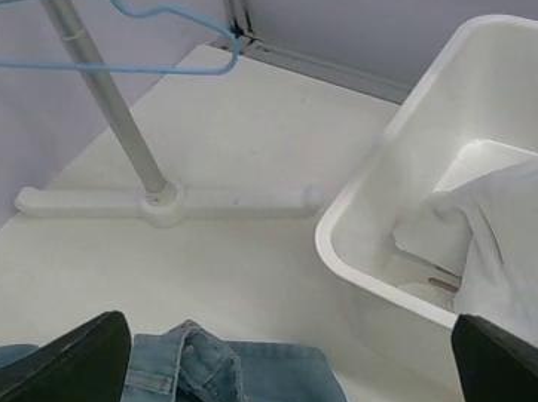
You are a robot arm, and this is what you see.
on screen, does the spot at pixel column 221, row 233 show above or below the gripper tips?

above

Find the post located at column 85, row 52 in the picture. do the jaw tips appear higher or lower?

lower

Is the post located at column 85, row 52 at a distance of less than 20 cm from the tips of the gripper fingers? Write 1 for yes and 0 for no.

0

